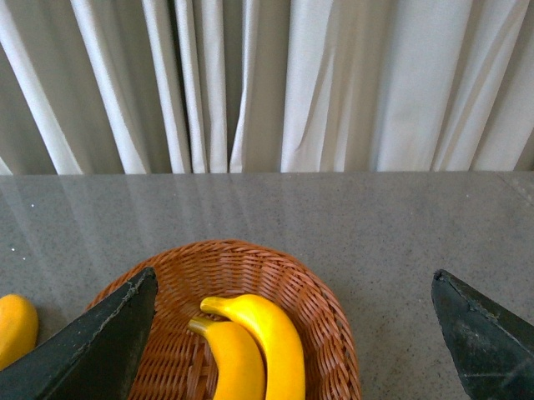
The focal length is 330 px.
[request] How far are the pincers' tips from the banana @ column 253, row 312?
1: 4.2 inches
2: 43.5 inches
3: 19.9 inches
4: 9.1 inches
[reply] 4
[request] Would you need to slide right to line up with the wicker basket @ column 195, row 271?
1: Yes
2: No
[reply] 2
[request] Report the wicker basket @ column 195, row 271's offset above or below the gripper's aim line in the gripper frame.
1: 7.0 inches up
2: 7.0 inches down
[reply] 2
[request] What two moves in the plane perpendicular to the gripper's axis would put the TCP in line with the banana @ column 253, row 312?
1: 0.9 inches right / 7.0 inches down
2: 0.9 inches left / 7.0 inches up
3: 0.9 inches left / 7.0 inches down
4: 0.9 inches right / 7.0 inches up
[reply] 3
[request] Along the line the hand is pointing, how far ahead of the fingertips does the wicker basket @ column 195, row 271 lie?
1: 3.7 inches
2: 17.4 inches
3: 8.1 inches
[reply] 3
